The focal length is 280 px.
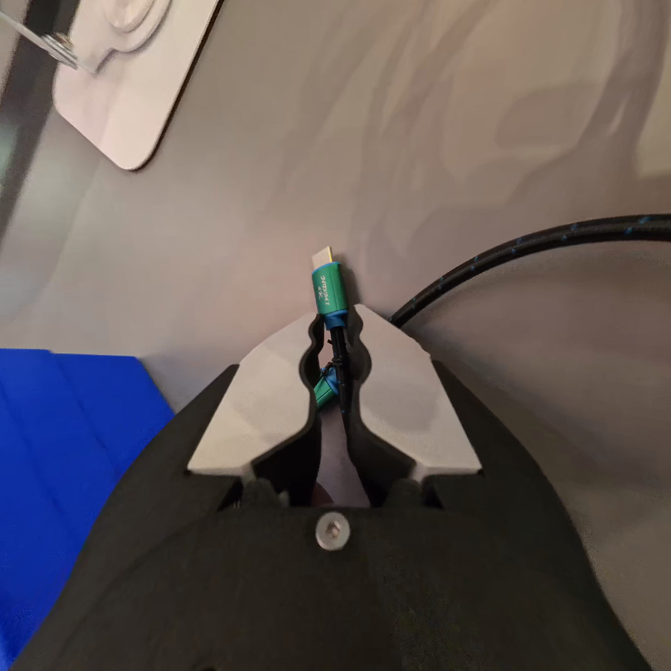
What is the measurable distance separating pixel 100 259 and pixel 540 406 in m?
0.321

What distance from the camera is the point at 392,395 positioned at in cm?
8.1

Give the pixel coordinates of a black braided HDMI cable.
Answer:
[339,357]

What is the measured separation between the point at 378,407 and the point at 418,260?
3.39 inches

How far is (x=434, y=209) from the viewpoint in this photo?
0.133 m

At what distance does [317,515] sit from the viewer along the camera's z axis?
0.051 meters

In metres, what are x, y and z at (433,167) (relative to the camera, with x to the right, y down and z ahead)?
(0.047, -0.080, 0.133)

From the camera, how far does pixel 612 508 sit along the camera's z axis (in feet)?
0.351

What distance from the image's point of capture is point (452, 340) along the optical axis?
13.0 cm

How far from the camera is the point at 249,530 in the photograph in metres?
0.049

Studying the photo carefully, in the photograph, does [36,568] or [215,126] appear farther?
[215,126]

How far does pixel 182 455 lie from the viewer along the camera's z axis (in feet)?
0.214

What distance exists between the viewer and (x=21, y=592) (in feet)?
0.300

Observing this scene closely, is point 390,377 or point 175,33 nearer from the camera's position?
point 390,377

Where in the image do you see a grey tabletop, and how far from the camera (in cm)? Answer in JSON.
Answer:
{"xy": [363, 145], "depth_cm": 14.7}

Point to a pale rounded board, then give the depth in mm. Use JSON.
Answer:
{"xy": [123, 91], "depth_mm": 221}

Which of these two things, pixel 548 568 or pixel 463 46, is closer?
pixel 548 568

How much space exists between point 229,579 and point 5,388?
0.172m

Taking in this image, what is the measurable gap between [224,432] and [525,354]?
11.9cm

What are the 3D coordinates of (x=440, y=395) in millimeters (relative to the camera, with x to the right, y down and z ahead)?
(30, 17, 81)
